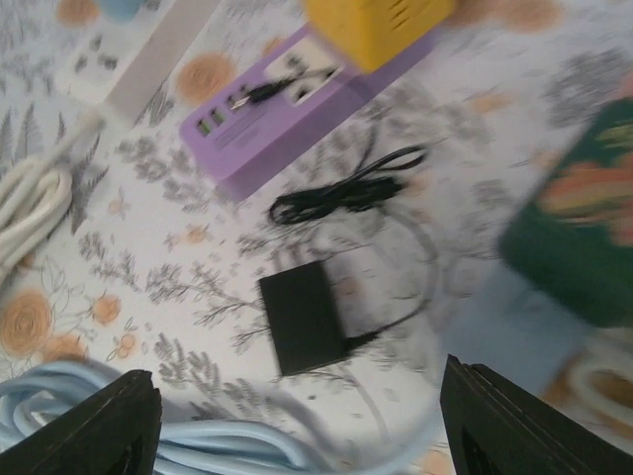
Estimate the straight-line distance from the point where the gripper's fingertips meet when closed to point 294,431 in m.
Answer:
0.132

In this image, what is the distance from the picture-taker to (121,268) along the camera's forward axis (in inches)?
10.05

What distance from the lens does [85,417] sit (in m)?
0.068

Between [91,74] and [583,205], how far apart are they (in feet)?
0.917

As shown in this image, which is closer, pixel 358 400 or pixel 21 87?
pixel 358 400

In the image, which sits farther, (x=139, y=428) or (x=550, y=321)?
(x=550, y=321)

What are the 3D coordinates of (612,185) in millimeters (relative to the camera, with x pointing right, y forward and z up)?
(92, 135, 16)

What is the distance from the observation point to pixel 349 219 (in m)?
0.239

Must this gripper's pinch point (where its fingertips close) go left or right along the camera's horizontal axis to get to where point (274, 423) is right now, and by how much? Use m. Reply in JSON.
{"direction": "left", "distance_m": 0.020}

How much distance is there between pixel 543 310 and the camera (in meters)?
0.181

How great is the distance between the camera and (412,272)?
0.735ft

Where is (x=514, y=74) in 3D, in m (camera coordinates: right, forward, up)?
(0.113, 0.247, 0.093)

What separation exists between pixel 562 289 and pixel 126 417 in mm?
157

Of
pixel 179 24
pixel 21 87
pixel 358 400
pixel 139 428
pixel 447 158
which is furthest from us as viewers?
pixel 21 87

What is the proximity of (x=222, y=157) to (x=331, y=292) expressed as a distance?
0.094 m

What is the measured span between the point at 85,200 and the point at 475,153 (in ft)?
0.804

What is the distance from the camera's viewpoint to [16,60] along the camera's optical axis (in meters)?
0.327

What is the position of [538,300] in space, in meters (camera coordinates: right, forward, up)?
(0.094, 0.182, -0.027)

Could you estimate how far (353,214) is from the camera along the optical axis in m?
0.239

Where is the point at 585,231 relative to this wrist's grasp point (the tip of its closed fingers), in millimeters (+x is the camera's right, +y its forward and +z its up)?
(84, 38, 37)

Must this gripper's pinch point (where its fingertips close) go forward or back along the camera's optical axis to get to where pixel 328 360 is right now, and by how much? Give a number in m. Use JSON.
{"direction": "forward", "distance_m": 0.098}

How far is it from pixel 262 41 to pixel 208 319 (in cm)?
18.8

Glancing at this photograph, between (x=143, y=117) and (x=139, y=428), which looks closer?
(x=139, y=428)

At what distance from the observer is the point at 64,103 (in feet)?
0.996

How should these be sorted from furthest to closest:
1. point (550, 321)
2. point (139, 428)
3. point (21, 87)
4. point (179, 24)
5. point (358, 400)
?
point (21, 87)
point (179, 24)
point (358, 400)
point (550, 321)
point (139, 428)

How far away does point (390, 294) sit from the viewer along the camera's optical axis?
0.223m

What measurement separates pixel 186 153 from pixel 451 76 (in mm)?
170
